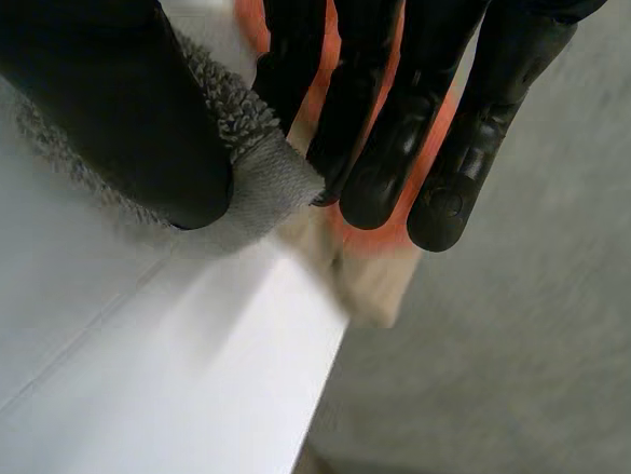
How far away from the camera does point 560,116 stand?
586mm

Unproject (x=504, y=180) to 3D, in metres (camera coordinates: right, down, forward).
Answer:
(0.289, -0.086, 0.657)

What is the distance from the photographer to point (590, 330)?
2.439 feet

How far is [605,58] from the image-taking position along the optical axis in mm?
538

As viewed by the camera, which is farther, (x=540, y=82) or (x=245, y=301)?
(x=540, y=82)

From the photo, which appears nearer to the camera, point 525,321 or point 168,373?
point 168,373

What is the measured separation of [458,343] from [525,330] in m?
0.13

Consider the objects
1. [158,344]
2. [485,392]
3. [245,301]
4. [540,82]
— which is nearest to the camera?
[158,344]

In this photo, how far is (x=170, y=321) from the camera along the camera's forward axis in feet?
0.62

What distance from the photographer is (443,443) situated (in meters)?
1.03

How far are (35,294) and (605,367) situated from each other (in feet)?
2.98

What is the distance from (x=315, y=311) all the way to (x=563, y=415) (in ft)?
2.73

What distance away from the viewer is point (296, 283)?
0.872ft

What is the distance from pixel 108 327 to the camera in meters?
0.17

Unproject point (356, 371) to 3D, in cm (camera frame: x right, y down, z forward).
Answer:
(9.6, 31.7, 100.0)

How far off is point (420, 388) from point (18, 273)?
0.94 m

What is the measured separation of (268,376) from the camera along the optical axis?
0.759 ft

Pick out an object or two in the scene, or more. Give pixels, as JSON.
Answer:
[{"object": "grey towel", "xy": [271, 181]}]
